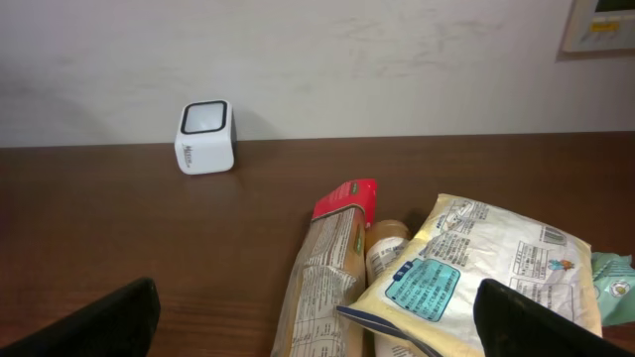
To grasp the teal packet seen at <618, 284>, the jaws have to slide right.
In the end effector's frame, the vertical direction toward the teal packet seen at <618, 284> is down.
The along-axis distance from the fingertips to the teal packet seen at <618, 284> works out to 4 in.
